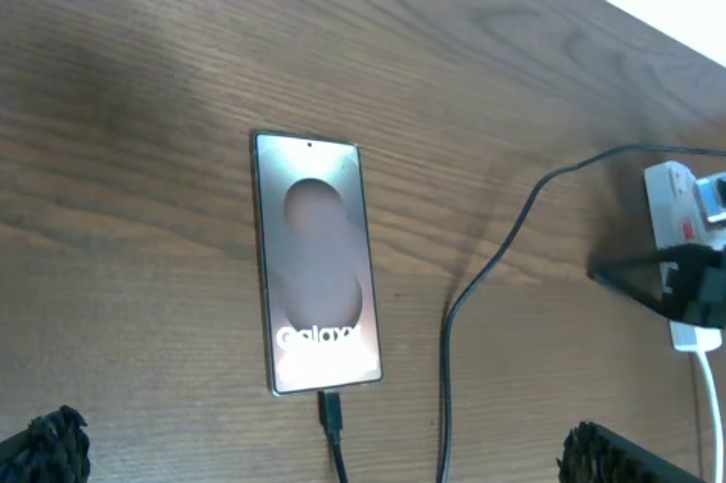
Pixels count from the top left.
Tell me how far into the scene the phone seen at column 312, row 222 sits, measured from the camera. Measure in centimeters. Roughly is fine.
Judging by eye, the phone is 32 cm from the camera.

Tell me if the tool tip is pointed at the phone with no more than 2 cm of miss.
No

